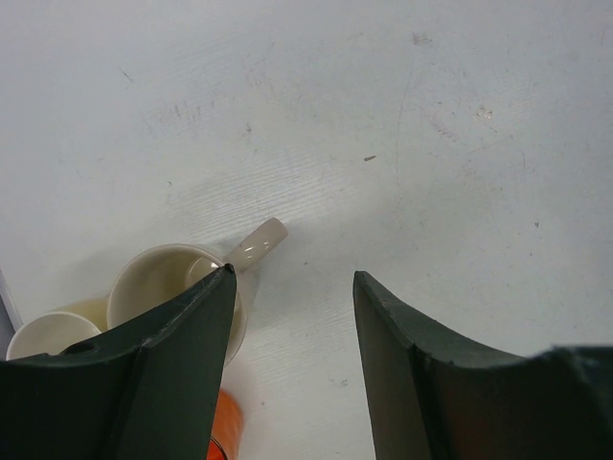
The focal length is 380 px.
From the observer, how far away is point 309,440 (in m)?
0.388

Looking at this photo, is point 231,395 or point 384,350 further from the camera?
point 231,395

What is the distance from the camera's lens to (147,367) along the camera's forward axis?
7.2cm

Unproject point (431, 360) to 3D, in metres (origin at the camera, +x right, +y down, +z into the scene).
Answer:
(0.022, 0.021, 0.064)

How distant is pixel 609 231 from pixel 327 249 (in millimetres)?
292

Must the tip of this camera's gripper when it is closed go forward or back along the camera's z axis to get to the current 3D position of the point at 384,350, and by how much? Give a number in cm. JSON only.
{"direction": "back", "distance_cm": 6.1}

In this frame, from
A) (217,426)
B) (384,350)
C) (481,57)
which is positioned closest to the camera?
(384,350)

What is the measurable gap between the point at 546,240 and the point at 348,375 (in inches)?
9.70

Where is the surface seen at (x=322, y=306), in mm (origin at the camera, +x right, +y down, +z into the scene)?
(18, 73, 383)

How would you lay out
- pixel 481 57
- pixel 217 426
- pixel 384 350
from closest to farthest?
pixel 384 350, pixel 217 426, pixel 481 57

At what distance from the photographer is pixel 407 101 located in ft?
1.235

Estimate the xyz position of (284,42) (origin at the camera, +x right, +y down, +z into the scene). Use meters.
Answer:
(-0.019, -0.191, 0.373)

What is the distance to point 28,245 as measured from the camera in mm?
378

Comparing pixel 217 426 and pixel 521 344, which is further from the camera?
pixel 521 344

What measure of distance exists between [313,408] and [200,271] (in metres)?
0.182

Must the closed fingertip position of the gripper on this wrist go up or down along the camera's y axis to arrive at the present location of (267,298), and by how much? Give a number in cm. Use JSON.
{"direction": "down", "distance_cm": 4.8}

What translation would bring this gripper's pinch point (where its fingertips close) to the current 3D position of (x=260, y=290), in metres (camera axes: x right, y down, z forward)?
(-0.040, 0.040, 0.233)

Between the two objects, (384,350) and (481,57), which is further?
(481,57)

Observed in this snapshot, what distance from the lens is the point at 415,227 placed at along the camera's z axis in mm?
381

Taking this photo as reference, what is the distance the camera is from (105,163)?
0.376 meters

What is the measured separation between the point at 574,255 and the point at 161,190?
1.401 feet

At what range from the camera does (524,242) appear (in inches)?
15.08

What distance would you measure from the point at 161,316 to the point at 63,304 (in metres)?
0.358

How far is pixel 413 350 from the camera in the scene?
2.86 inches

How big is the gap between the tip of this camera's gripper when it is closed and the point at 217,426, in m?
0.233

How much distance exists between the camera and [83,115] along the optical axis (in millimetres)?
374

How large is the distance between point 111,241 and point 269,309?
17.4 cm
